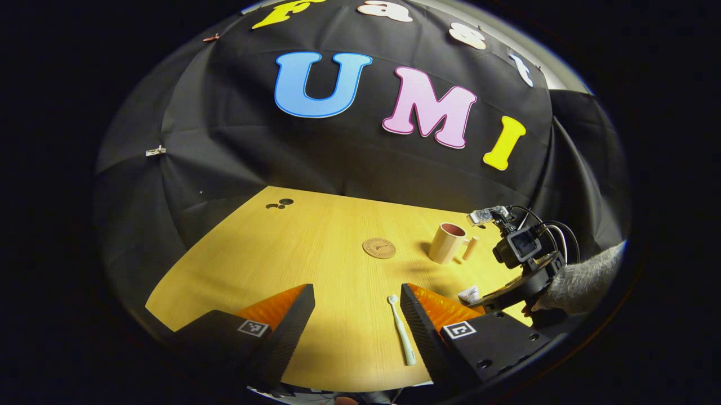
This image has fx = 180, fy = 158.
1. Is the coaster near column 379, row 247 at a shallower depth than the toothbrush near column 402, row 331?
No.
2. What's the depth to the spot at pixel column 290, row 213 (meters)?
0.548 meters.
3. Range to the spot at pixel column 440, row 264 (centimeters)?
42.6 centimeters.
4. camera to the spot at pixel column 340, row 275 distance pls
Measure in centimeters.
34.5 centimeters.
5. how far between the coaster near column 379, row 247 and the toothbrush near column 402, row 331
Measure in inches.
10.4 inches.
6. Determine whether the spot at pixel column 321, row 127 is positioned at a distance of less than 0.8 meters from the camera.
Yes.
